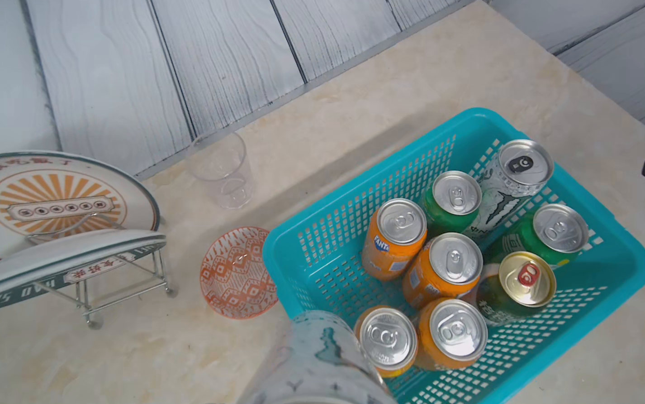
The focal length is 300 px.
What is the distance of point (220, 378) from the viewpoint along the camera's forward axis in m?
0.36

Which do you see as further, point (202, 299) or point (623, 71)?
point (623, 71)

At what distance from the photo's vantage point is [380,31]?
634mm

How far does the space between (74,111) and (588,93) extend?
0.81 meters

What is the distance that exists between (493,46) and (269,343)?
63.4 centimetres

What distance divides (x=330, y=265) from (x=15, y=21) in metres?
0.44

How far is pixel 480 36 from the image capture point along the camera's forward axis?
2.080 ft

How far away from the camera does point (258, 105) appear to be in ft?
1.87

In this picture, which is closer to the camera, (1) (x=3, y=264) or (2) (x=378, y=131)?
(1) (x=3, y=264)

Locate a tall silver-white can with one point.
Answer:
(313, 367)

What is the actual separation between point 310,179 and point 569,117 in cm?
43.9

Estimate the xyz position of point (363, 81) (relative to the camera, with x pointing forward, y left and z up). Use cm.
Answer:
(58.8, -7.3, 20.1)

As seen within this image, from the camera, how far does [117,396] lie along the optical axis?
353 mm

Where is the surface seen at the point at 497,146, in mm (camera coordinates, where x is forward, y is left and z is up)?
(415, -224, 63)

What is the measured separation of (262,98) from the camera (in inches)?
22.73

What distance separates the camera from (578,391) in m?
0.36

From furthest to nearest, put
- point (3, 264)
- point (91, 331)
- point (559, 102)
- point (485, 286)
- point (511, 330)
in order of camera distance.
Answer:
point (559, 102) > point (91, 331) > point (511, 330) > point (485, 286) > point (3, 264)

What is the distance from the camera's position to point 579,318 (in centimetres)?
30.3
